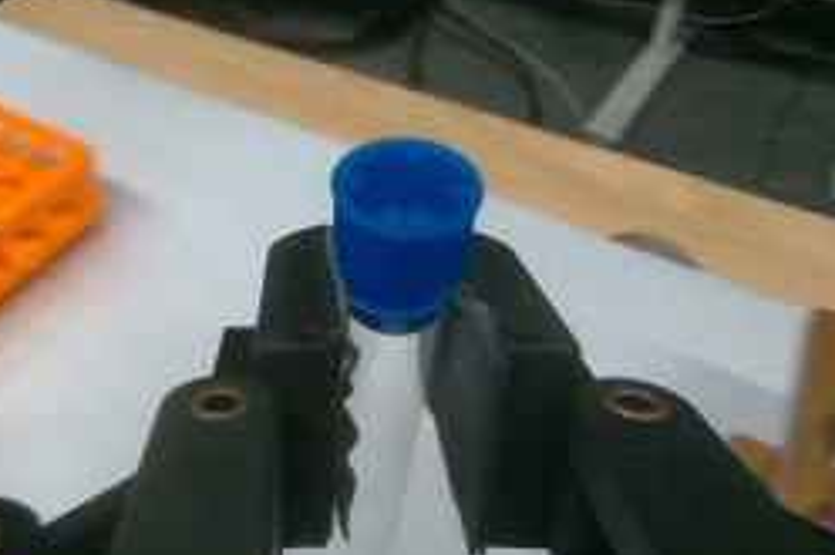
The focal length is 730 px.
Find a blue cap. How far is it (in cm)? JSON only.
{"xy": [409, 190], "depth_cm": 7.4}
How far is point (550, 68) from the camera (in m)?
1.632
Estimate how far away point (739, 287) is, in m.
0.333
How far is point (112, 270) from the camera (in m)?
0.360
